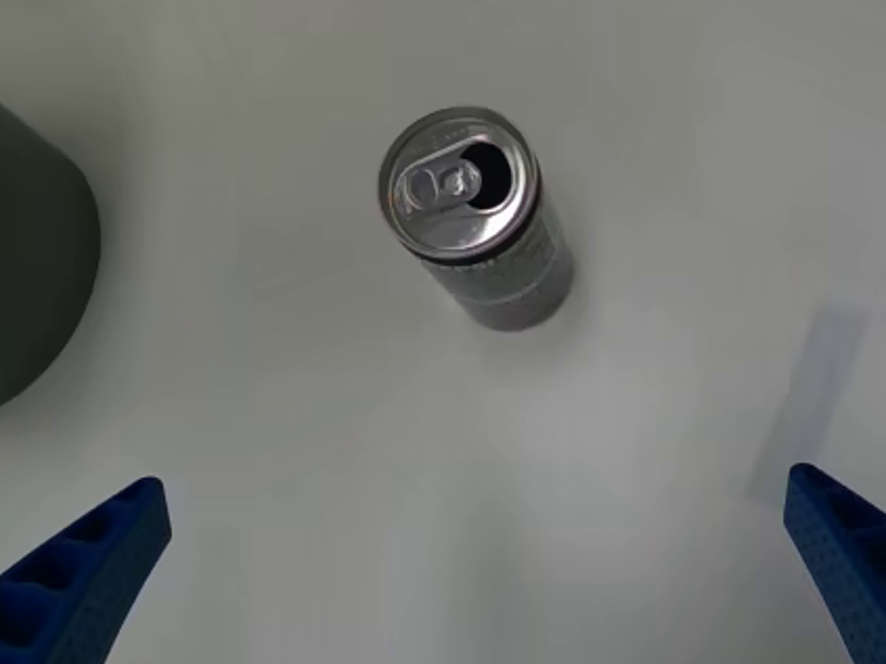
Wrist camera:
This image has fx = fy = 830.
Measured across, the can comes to 45 millimeters.
